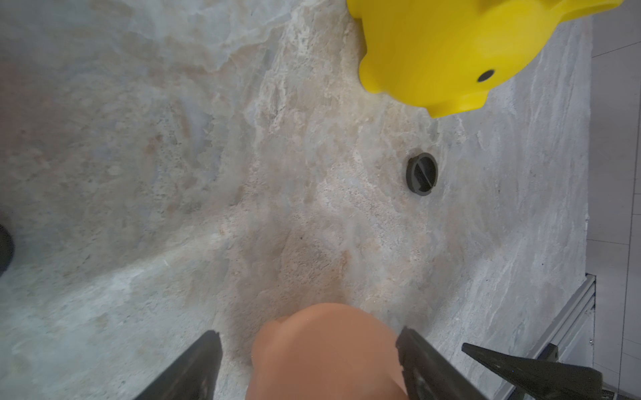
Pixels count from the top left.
Does the TCP fall short of the yellow piggy bank located at (x=446, y=49) after 4.5 cm along its heading? Reply YES or NO. Answer: YES
Does the yellow piggy bank located at (x=446, y=49) appear on the right-hand side relative to the gripper? Reply YES or NO. Answer: YES
In the wrist camera's image, what's the vertical gap between the yellow piggy bank located at (x=446, y=49) and the gripper's pointing direction? I need it in cm. Answer: up by 10.6 cm
